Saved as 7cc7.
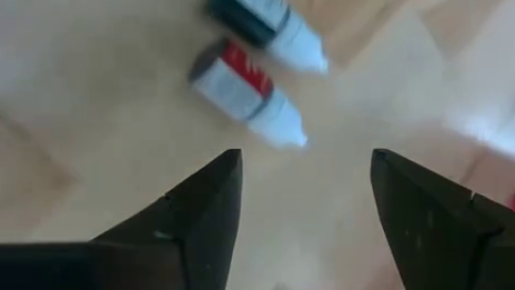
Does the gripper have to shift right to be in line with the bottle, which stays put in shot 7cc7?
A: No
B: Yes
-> A
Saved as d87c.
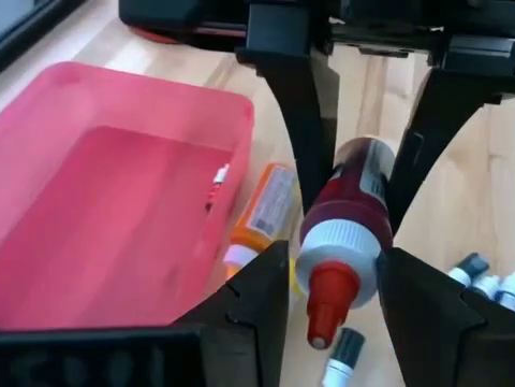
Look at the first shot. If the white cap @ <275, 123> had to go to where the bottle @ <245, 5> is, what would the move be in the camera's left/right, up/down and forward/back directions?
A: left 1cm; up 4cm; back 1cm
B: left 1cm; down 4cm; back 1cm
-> A
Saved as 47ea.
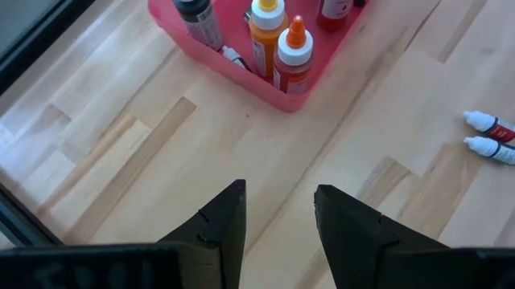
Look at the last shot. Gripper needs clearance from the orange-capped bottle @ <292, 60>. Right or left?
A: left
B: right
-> A
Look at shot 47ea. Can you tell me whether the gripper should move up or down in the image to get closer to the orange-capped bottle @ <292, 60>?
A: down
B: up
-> B
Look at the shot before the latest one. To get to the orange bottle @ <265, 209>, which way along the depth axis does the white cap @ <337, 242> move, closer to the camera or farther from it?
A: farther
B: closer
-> A
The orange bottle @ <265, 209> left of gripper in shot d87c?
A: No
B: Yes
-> B
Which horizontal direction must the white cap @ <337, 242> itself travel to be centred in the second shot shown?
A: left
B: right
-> A
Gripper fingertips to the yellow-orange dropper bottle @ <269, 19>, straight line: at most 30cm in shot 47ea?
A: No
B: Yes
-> B
